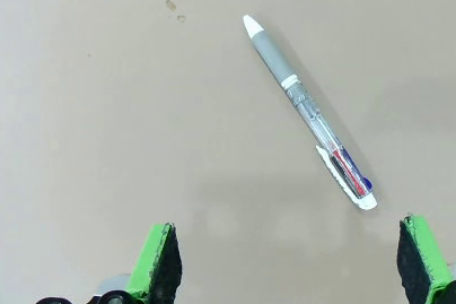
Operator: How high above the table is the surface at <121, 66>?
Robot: about 0.000 m
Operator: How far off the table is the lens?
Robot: about 0.245 m
